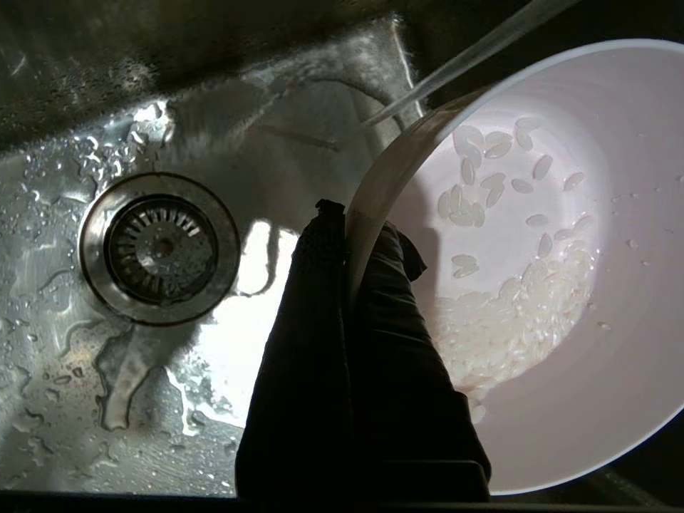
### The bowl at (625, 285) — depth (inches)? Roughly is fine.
7

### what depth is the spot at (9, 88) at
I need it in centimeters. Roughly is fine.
23

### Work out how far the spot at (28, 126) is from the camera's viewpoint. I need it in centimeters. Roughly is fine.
27

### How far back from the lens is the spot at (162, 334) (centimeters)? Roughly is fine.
34

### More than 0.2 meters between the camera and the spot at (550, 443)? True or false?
False

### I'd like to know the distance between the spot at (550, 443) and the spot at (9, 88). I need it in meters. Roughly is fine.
0.30

